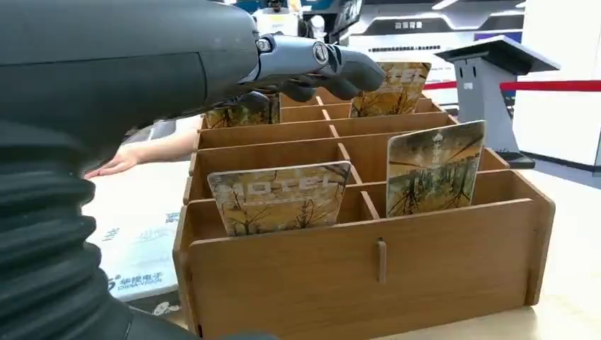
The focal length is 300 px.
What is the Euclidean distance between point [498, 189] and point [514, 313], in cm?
roughly 7.2 centimetres
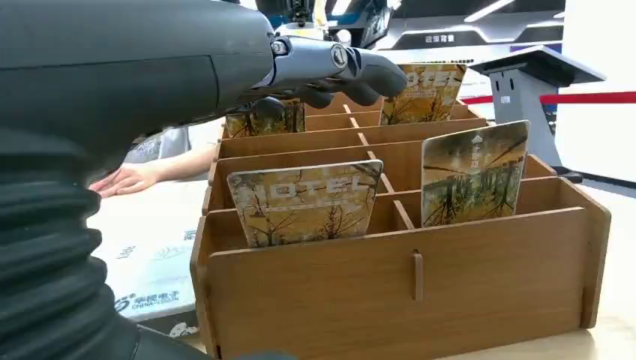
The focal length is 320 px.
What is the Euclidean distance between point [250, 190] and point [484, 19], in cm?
roughly 544.0 centimetres
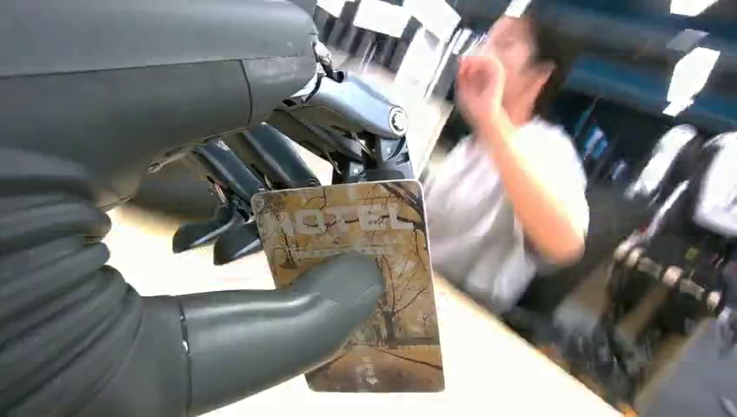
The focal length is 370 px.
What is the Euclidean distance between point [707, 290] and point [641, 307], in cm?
roughly 26.4 centimetres
